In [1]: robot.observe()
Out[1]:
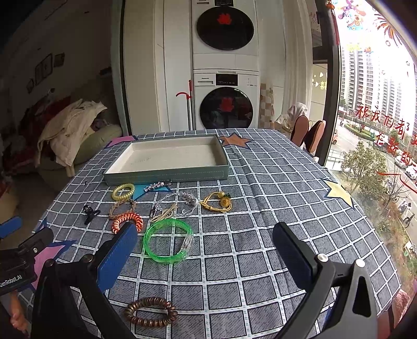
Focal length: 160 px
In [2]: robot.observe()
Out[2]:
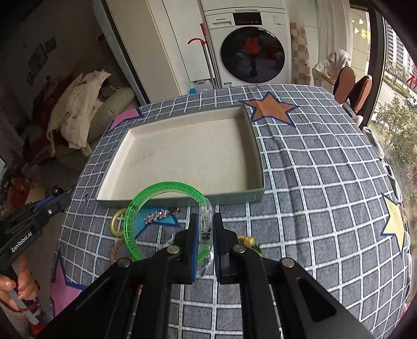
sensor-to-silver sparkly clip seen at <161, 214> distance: 0.234 m
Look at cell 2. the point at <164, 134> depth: 0.358 m
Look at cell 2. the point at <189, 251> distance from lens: 0.072 m
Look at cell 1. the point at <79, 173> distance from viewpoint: 0.406 m
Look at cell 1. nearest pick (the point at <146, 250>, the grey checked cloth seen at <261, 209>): the point at <146, 250>
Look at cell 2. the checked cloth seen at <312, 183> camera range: 0.209 m
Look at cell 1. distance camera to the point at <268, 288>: 0.150 m
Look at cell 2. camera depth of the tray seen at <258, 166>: 0.226 m
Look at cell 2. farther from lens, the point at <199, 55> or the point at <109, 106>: the point at <199, 55>
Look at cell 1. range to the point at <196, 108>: 1.359 m
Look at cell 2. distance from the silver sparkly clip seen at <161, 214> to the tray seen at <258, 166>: 0.161 m
